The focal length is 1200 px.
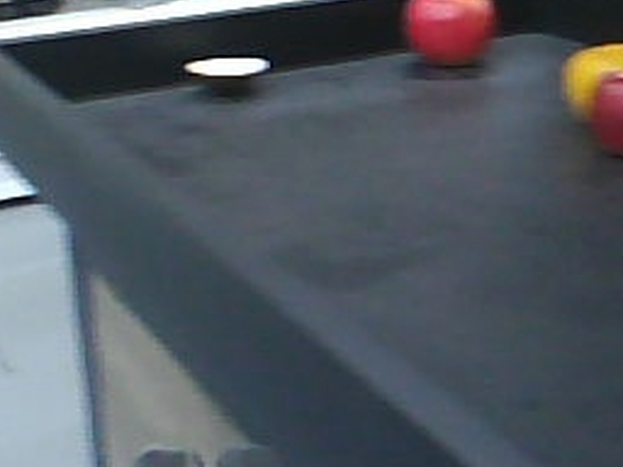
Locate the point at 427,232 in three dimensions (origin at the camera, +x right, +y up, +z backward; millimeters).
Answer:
(85, 0, -904)

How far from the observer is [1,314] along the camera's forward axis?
7.740 ft

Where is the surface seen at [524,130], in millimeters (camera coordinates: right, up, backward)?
(196, 95, -1136)

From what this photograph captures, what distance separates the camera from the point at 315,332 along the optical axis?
23.34 inches

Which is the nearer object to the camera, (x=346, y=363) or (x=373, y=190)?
(x=346, y=363)

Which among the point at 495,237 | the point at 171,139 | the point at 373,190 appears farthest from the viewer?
the point at 171,139

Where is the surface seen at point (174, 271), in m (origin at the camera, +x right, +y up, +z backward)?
(-0.089, -0.025, -0.769)

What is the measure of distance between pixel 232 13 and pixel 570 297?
2.131ft

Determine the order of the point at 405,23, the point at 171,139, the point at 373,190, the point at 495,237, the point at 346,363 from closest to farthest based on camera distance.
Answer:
the point at 346,363 → the point at 495,237 → the point at 373,190 → the point at 171,139 → the point at 405,23

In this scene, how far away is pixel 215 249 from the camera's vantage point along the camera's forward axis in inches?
27.53

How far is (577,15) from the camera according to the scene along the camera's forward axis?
1.442m

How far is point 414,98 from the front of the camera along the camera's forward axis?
1.239 metres

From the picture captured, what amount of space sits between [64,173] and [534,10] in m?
0.741

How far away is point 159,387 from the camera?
108.7 cm

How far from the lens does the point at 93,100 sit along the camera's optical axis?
1254mm

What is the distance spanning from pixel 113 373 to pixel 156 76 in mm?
329

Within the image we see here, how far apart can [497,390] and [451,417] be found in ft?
0.553

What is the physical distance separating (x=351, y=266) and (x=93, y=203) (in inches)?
8.21

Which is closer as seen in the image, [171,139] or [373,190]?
[373,190]

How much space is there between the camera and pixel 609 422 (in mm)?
651

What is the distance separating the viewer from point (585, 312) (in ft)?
2.538

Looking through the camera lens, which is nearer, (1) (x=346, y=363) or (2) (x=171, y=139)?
(1) (x=346, y=363)

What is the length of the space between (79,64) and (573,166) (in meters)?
0.537
